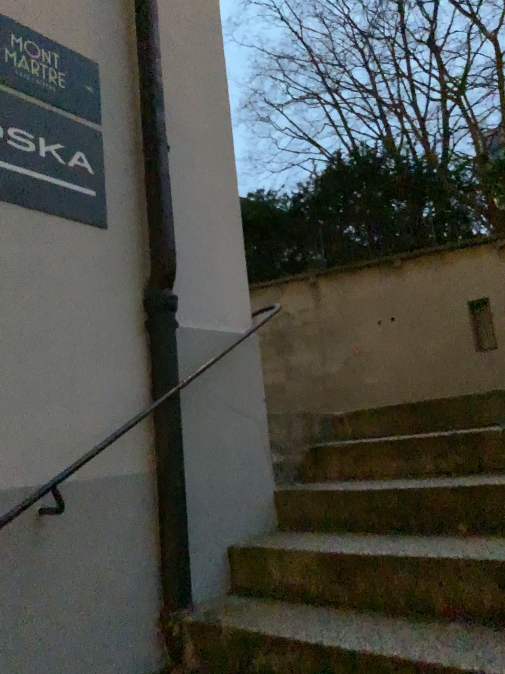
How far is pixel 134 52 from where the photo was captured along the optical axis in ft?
8.08

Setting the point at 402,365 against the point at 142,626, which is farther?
the point at 402,365

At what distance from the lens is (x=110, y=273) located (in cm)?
211

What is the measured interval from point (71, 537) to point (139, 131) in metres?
1.61

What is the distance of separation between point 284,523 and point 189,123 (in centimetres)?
186

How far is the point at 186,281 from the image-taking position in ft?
7.83

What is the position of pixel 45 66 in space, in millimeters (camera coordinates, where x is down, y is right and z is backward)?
(-963, -755, -2057)

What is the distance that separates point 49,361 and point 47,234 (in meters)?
0.43

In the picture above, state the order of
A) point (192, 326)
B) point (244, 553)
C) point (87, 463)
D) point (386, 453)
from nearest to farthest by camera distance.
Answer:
point (87, 463)
point (244, 553)
point (192, 326)
point (386, 453)

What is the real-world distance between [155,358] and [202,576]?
2.77ft

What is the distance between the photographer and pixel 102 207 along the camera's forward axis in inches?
84.1

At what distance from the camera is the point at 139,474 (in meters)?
2.05

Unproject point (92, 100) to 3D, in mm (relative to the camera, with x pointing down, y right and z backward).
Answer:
(-901, -625, -2211)

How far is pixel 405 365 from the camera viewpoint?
9.20 ft

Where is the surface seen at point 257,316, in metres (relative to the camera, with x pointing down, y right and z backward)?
(-0.07, 0.03, -2.75)

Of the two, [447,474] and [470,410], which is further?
[470,410]

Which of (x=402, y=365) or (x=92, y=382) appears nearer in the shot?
(x=92, y=382)

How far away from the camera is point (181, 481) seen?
82.7 inches

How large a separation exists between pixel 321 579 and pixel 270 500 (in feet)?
1.92

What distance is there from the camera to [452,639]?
56.4 inches

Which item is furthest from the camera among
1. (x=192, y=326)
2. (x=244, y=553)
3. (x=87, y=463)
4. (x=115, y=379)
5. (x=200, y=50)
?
(x=200, y=50)

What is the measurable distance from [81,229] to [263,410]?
44.8 inches

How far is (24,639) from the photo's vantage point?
63.4 inches
